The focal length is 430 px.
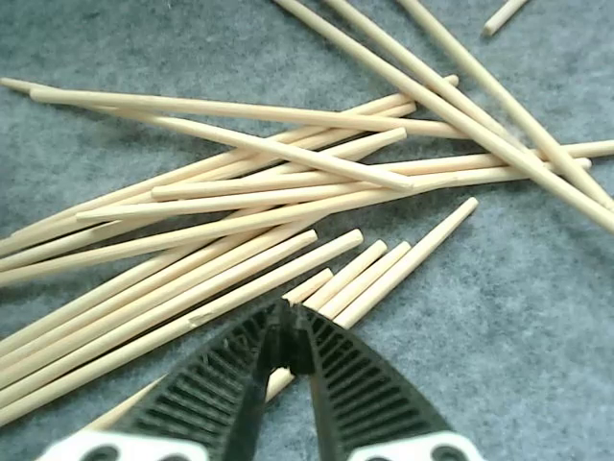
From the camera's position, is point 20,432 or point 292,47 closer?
point 20,432

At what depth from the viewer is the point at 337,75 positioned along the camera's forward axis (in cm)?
18.3

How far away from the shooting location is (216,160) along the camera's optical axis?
169 mm

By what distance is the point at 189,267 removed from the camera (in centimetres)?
15.7

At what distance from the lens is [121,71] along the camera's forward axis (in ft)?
0.643

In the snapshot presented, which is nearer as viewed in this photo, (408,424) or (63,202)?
(408,424)

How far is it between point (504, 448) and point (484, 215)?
7.6cm

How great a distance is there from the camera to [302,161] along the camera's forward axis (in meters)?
0.163

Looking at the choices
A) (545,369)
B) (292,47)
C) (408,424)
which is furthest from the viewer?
(292,47)

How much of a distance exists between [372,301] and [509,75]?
0.108 metres

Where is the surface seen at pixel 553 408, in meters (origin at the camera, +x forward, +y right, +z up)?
(0.134, 0.073, -0.055)

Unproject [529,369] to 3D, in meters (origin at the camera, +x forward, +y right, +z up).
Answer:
(0.139, 0.067, -0.044)

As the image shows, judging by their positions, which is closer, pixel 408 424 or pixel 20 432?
pixel 408 424

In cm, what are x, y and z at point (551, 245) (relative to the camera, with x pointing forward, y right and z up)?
(15.1, 8.1, -0.5)

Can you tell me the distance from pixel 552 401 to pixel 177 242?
135 mm

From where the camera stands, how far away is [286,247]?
0.155 m

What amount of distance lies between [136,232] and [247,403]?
10.1cm

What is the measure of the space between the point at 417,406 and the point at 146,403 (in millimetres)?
54

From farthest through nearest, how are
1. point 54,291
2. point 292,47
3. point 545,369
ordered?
point 292,47 > point 54,291 > point 545,369

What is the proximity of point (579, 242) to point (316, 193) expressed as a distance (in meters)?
0.094

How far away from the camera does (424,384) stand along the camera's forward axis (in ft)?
0.460

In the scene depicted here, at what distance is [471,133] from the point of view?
16.3cm

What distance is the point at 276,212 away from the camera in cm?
15.8
